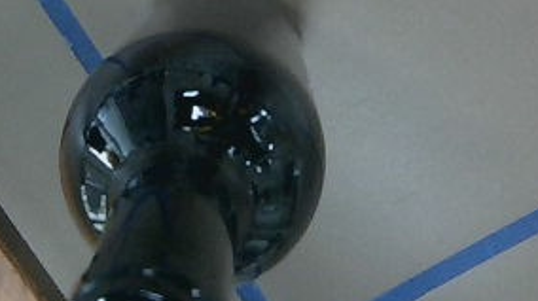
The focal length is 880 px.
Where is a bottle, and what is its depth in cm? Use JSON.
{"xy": [194, 156], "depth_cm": 20.1}
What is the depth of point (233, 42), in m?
0.234
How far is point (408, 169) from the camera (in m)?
0.387
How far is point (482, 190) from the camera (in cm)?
38.5
